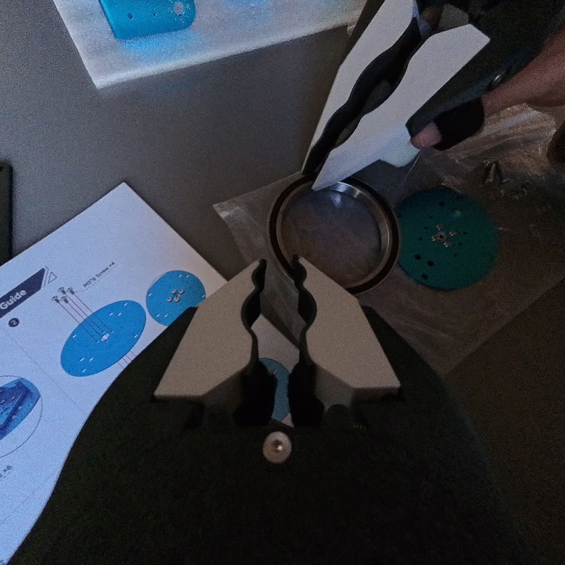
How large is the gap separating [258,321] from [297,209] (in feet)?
0.28

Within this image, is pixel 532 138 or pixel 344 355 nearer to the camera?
pixel 344 355

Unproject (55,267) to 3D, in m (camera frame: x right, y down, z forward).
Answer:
(-0.139, -0.009, 0.145)

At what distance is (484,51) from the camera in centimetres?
10.3

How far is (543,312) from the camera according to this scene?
179mm

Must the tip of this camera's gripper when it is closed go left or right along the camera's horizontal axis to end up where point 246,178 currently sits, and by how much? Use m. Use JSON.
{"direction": "left", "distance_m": 0.027}

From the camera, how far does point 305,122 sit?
0.628 ft

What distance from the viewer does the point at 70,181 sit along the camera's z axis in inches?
6.23

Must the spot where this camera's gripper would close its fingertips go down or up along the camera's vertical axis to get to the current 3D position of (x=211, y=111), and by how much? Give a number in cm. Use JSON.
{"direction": "up", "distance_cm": 11.8}

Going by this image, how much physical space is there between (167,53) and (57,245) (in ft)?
0.55

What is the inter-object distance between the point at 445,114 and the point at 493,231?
0.330 feet

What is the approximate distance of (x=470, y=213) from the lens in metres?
0.18

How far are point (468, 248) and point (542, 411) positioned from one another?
0.12m

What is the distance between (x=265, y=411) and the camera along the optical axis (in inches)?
5.59

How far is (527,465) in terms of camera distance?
153mm

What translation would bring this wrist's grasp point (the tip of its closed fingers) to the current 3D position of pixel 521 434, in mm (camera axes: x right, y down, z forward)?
(158, 115, 5)

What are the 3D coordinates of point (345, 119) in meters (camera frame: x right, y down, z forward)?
(0.041, -0.105, 0.153)

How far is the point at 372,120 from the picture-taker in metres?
0.13

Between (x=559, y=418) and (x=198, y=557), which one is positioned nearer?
(x=198, y=557)

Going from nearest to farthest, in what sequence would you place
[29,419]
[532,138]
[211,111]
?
[29,419] → [211,111] → [532,138]

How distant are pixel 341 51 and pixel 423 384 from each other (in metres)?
0.28

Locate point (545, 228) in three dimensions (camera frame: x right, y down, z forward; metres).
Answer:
(0.218, -0.044, 0.196)

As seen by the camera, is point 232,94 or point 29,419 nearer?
point 29,419

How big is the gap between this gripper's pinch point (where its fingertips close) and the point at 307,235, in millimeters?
31

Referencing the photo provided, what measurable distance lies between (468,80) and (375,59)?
0.171 ft

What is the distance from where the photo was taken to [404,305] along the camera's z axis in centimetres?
16.8

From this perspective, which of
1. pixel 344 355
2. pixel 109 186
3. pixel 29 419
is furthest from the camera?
pixel 109 186
